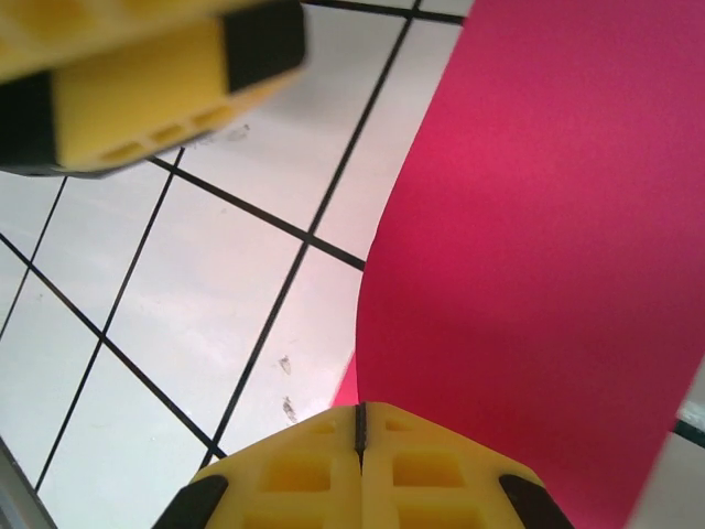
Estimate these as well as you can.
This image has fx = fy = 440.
Check whether the distance from the camera to point (375, 479) is below 10 cm. -> Yes
depth of point (47, 376) relative to point (475, 320), how much more -> Around 11.7 cm
Give me the range from the camera to point (284, 369). -> Around 17.7 cm
